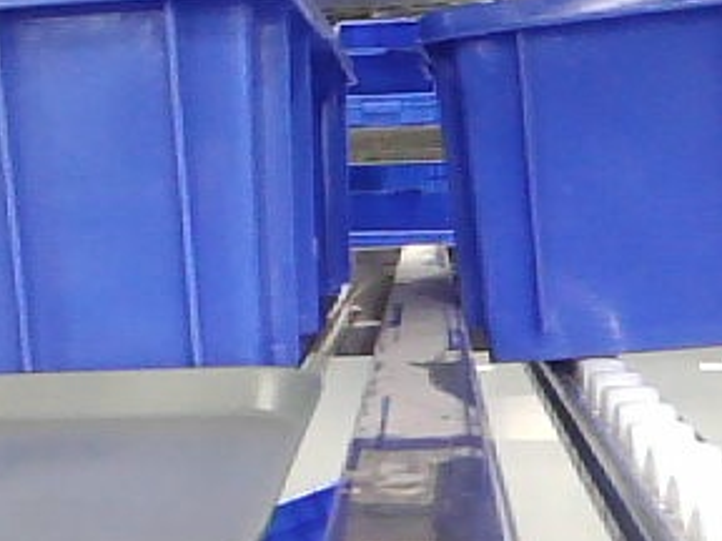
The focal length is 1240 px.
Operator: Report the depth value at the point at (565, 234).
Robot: 59.6 centimeters
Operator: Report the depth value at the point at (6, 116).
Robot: 46.3 centimeters
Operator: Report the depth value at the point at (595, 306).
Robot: 59.6 centimeters
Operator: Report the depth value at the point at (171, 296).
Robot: 47.0 centimeters
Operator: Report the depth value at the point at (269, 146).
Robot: 47.3 centimeters
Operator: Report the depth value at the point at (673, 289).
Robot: 59.2 centimeters
